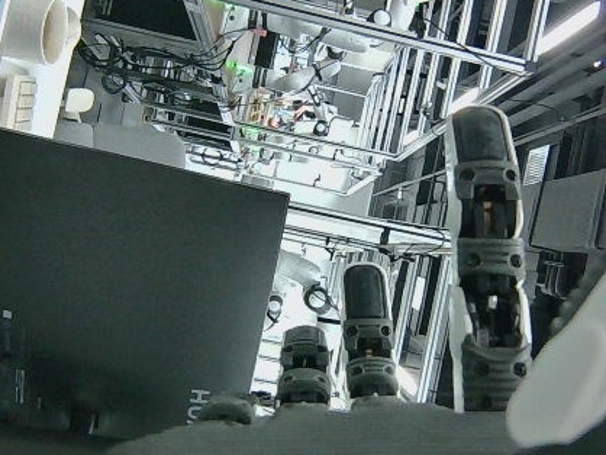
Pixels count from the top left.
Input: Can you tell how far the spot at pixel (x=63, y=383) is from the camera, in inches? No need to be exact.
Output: It's about 27 inches away.
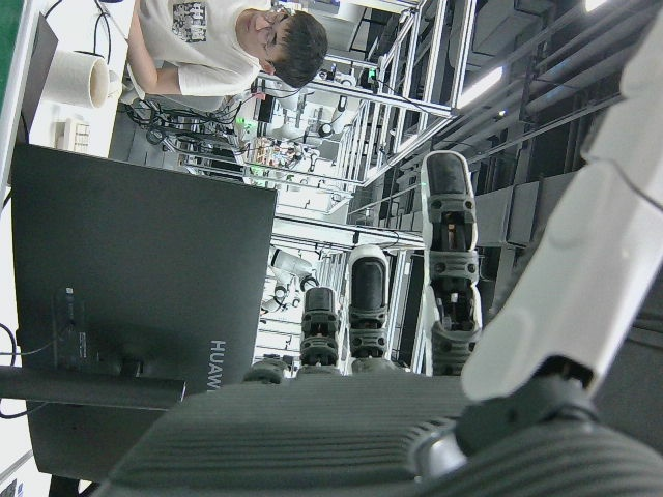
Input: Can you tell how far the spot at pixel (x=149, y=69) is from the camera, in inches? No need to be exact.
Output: It's about 61 inches away.
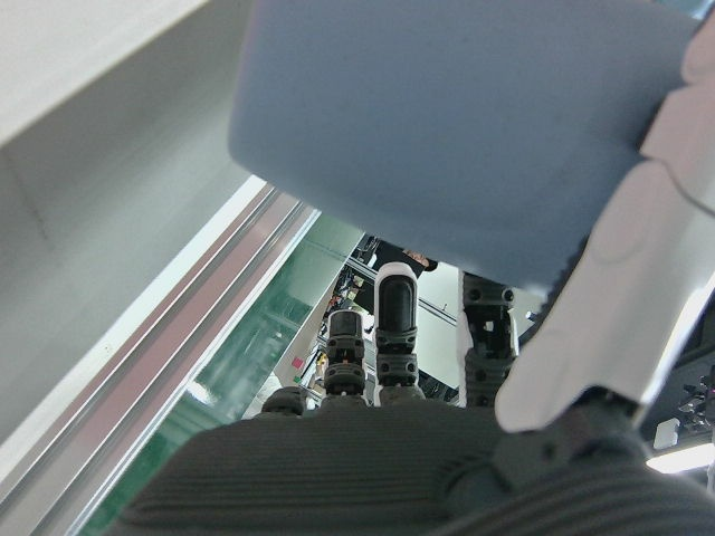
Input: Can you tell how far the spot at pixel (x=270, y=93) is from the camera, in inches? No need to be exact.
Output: It's about 5 inches away.
